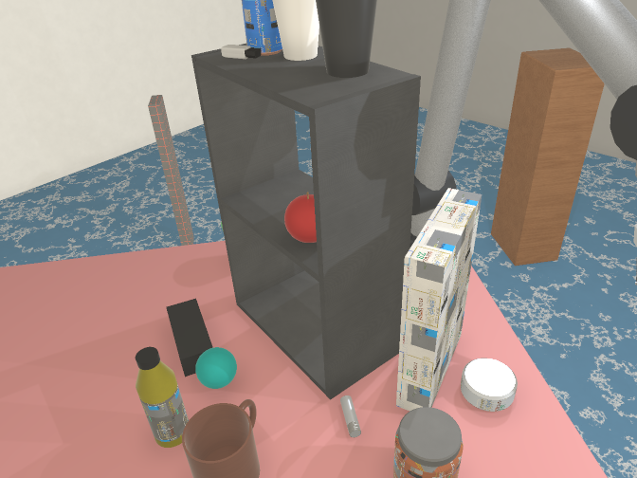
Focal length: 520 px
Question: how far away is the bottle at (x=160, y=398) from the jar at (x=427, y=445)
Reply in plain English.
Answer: Between the jar at (x=427, y=445) and the bottle at (x=160, y=398), the distance is 365 mm.

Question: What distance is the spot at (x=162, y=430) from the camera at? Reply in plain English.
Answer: The spot at (x=162, y=430) has a depth from the camera of 760 mm.

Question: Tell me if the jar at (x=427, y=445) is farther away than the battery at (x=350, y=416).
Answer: No

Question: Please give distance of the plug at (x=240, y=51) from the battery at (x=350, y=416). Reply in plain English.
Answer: The distance separating the plug at (x=240, y=51) and the battery at (x=350, y=416) is roughly 559 mm.

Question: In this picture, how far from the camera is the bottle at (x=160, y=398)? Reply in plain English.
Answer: The z-distance from the camera to the bottle at (x=160, y=398) is 725 mm.

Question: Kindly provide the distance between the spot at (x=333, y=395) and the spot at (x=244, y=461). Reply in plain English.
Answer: From the spot at (x=333, y=395) to the spot at (x=244, y=461) it is 204 mm.

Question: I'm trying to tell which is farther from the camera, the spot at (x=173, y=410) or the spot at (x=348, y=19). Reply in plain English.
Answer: From the camera's viewpoint, the farther of the spot at (x=173, y=410) and the spot at (x=348, y=19) is the spot at (x=173, y=410).

